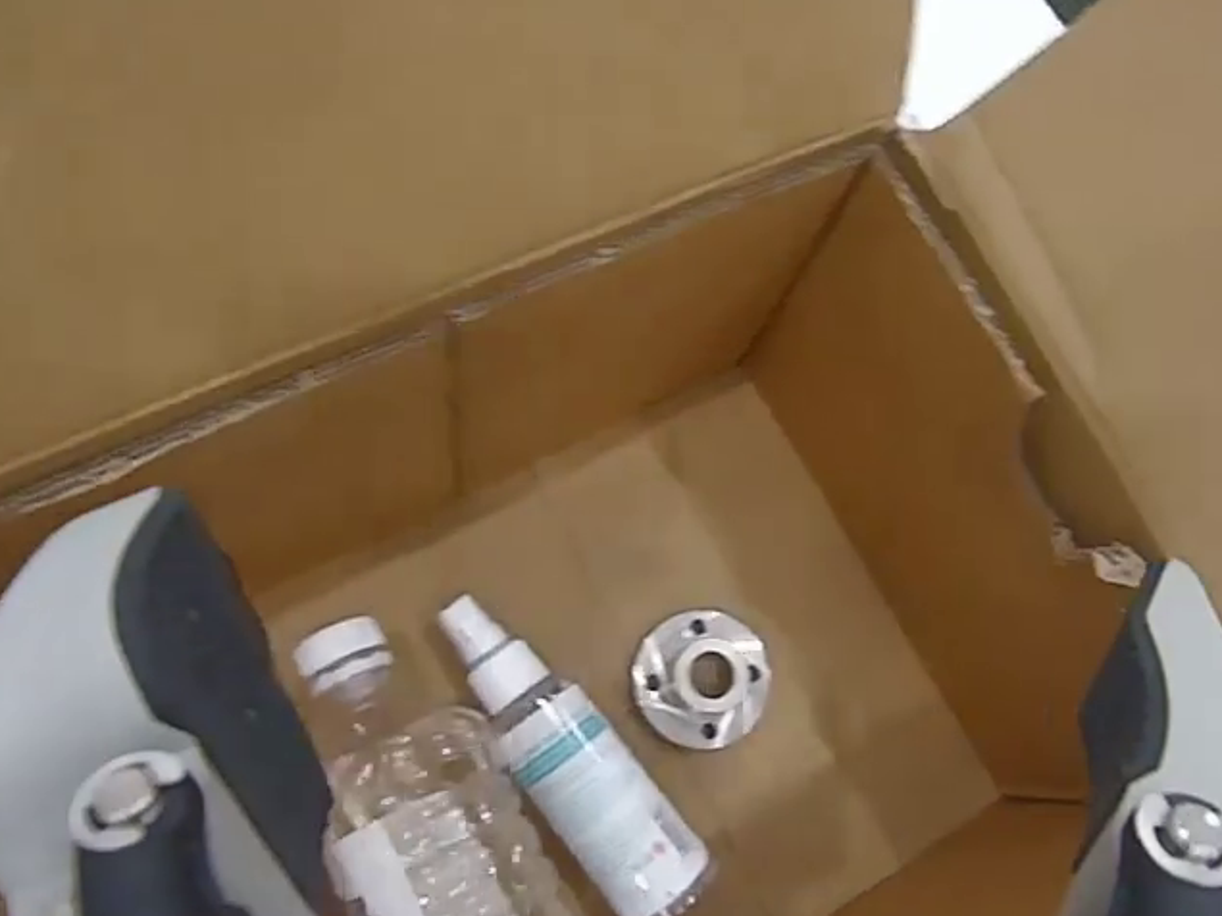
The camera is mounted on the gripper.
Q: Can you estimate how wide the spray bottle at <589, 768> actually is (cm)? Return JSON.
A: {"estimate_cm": 3.8}
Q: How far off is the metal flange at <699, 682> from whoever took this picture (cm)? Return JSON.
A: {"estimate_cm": 36.6}
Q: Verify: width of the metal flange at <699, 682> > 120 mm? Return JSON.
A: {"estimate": false}
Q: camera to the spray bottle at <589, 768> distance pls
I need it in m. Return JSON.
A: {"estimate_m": 0.320}
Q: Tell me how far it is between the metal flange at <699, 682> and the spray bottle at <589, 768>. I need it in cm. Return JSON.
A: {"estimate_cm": 6.4}
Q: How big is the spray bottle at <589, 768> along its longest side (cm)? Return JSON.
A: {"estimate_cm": 13.9}
